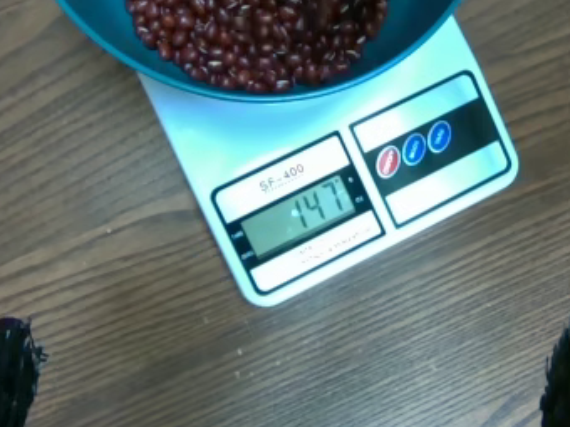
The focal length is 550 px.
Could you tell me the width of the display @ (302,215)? 0.8 inches.
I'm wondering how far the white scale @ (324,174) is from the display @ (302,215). 0.9 inches.
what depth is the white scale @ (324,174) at 10.2 inches.
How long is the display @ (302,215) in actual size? 2.0 inches.
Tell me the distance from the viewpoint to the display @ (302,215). 10.3 inches.
